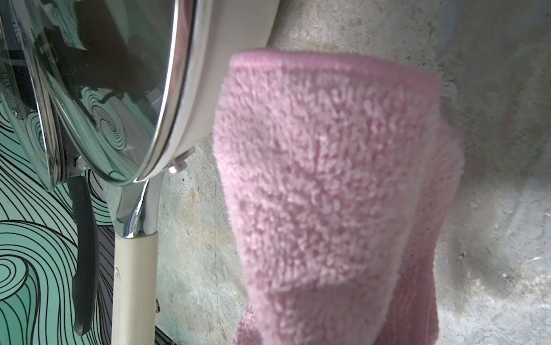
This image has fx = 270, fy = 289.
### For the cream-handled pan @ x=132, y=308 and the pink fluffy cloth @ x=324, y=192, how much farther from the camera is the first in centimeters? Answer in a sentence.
Behind the pink fluffy cloth @ x=324, y=192, at a greater camera distance, sits the cream-handled pan @ x=132, y=308, by 15.6 cm.

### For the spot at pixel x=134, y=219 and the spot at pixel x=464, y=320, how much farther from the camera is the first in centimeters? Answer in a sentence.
Behind the spot at pixel x=464, y=320, at a greater camera distance, sits the spot at pixel x=134, y=219, by 7.6 cm.

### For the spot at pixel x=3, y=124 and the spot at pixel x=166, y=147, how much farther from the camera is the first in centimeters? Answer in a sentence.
Behind the spot at pixel x=166, y=147, at a greater camera distance, sits the spot at pixel x=3, y=124, by 48.0 cm.

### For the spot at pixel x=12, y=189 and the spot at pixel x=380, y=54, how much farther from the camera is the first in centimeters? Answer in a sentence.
Behind the spot at pixel x=380, y=54, at a greater camera distance, sits the spot at pixel x=12, y=189, by 48.4 cm.

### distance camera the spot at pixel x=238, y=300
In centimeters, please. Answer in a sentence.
The z-distance from the camera to the spot at pixel x=238, y=300 is 31.4 cm.

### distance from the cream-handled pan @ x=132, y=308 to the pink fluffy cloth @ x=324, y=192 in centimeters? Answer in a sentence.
The segment joining the cream-handled pan @ x=132, y=308 and the pink fluffy cloth @ x=324, y=192 has a length of 21.0 cm.

